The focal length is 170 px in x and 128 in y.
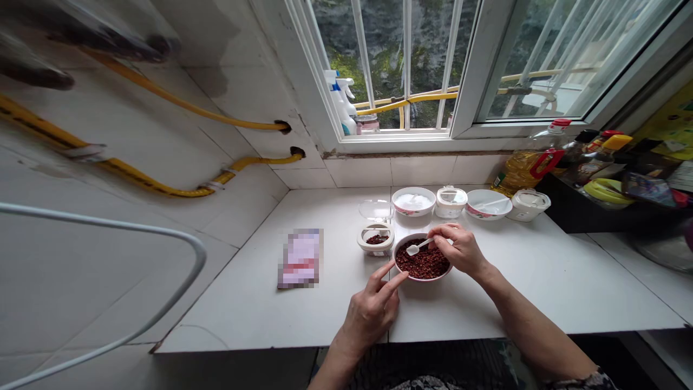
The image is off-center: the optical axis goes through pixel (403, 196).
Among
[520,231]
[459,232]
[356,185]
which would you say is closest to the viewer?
[459,232]

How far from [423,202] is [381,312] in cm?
30.6

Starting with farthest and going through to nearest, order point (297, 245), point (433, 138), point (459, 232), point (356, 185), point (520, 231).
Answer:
point (356, 185) > point (433, 138) > point (520, 231) > point (297, 245) > point (459, 232)

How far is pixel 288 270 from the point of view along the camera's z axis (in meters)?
0.399

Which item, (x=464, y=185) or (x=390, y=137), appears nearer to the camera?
(x=390, y=137)

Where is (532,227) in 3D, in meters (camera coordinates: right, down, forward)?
(0.347, 0.111, 0.456)

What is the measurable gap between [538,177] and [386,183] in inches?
17.53

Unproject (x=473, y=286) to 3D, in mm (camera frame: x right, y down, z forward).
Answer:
(137, 233, 331)

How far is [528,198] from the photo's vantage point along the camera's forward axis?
427 mm

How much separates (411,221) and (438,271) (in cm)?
21.2

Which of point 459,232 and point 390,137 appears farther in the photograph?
point 390,137

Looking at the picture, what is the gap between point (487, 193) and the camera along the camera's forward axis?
0.497 meters

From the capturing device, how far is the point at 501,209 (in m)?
0.468

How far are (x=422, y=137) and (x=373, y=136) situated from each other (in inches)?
5.94

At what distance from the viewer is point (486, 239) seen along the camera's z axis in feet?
1.476

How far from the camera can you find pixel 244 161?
41.8 cm

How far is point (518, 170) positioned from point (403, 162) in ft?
1.059

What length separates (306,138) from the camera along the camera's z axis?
1.451 feet

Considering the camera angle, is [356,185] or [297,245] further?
[356,185]

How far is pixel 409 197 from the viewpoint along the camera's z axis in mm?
478

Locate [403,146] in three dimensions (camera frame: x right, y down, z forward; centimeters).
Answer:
(0.1, -19.5, 49.8)

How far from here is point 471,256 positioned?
0.865 ft

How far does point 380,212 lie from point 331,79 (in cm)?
48.3
